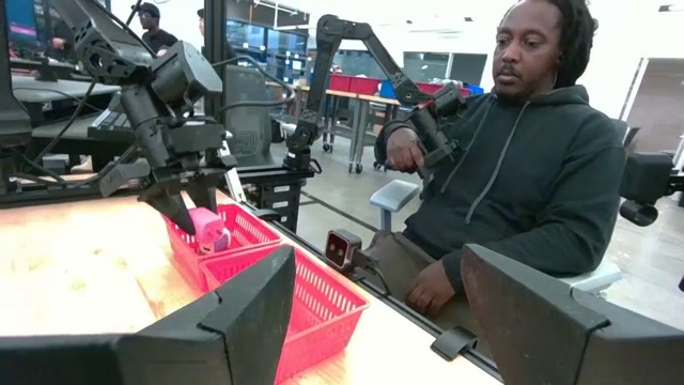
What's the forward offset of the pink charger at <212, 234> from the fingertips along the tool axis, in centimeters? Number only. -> 31.4
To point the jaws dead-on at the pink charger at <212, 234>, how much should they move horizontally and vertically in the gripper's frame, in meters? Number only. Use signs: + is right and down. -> (-0.186, 0.148)
